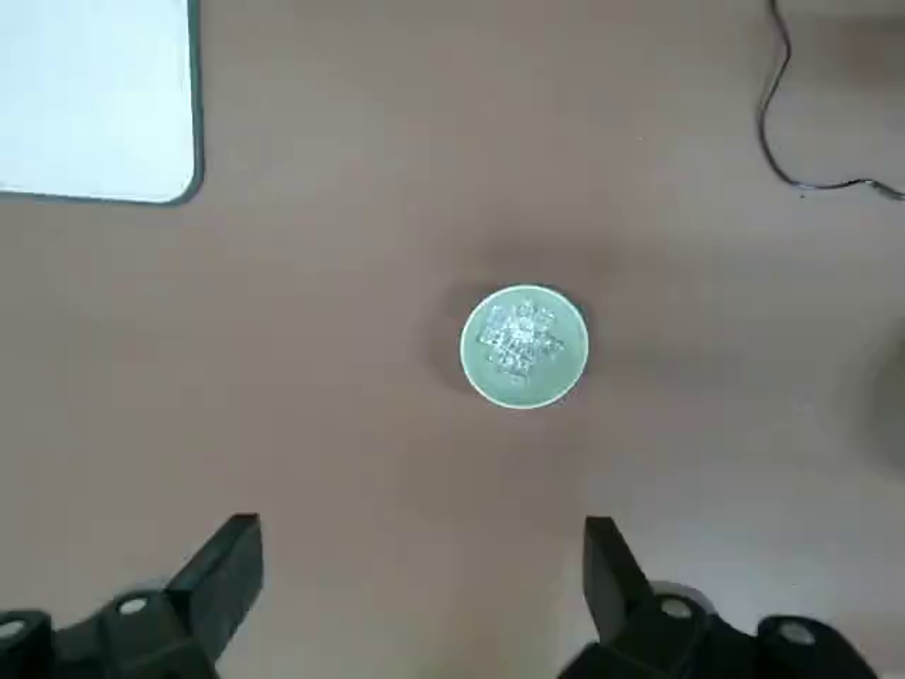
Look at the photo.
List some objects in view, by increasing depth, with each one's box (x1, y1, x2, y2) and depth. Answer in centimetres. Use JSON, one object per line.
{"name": "white tray", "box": [0, 0, 202, 204], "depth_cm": 50.7}
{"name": "light green bowl", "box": [460, 284, 590, 409], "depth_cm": 53.1}

